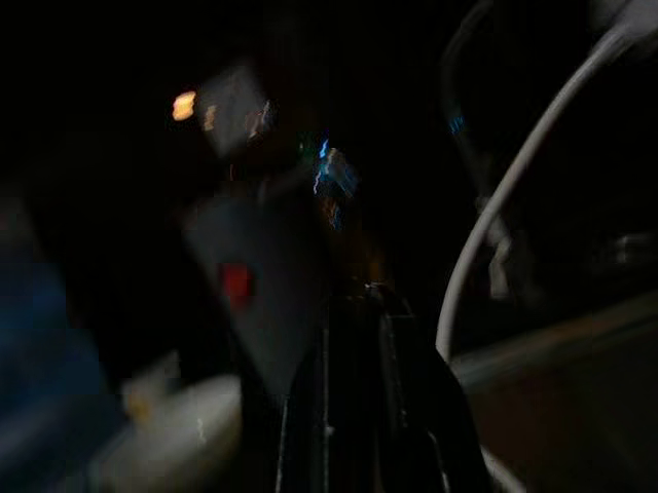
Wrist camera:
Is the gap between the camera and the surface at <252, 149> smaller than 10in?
no
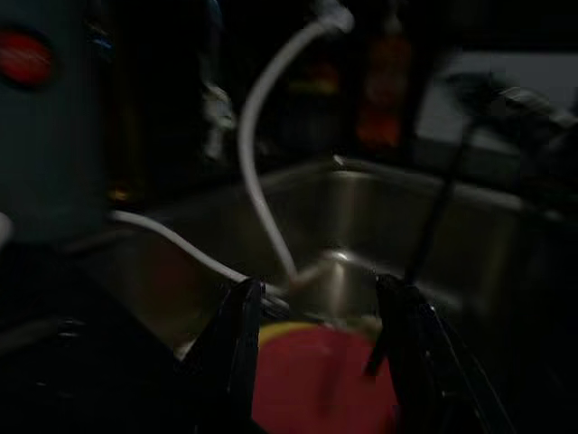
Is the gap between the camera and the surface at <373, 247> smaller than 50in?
yes
